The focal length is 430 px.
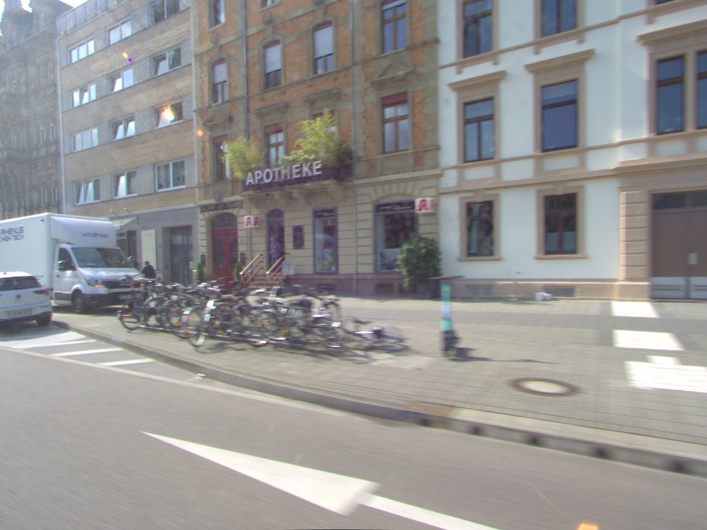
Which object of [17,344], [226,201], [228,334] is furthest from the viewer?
[226,201]

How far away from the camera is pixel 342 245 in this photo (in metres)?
18.2

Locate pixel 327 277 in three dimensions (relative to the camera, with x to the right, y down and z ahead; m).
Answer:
(-1.14, 0.51, 18.66)

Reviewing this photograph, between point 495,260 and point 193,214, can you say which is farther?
point 193,214

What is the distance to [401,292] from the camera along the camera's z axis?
17197 mm

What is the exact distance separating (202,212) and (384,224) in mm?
9605

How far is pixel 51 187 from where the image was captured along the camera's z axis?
2999 cm

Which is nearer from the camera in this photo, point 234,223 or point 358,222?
point 358,222

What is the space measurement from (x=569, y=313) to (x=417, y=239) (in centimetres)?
626

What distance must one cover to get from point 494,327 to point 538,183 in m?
6.65

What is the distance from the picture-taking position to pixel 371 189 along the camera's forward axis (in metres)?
17.5

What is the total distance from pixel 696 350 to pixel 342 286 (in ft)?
41.3

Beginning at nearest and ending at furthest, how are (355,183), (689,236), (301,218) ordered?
(689,236) < (355,183) < (301,218)

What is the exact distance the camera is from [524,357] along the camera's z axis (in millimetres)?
6922

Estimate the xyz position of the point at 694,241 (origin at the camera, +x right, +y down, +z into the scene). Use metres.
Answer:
(9.79, -0.65, 12.93)

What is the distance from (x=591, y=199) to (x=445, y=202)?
4.66 m

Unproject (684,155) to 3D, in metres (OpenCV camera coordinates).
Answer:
(9.32, -2.97, 12.70)

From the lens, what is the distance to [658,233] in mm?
13316

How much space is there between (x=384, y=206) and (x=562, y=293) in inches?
275

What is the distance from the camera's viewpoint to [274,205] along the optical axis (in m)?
19.6

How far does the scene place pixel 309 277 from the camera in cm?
1912

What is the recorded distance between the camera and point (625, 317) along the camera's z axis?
1086 centimetres

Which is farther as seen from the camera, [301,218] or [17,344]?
[301,218]
